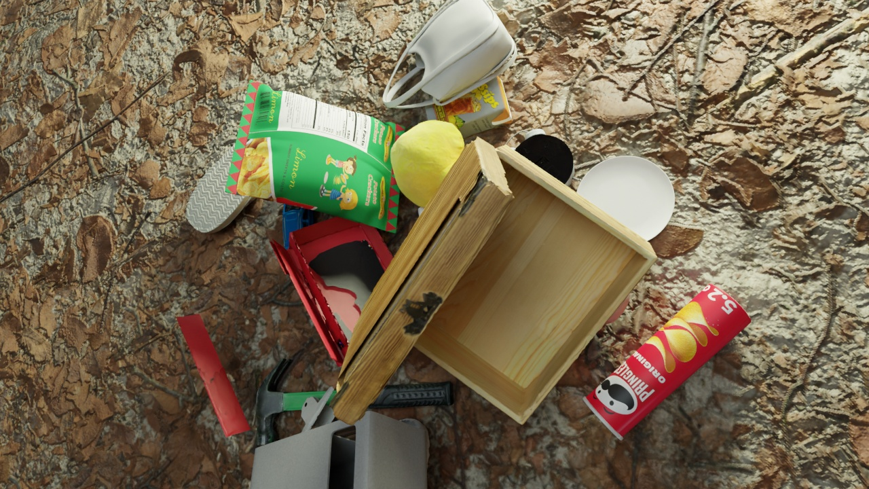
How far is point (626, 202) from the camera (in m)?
0.88
